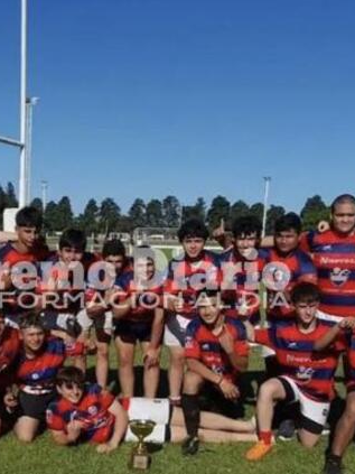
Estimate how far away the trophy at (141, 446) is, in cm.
434.4
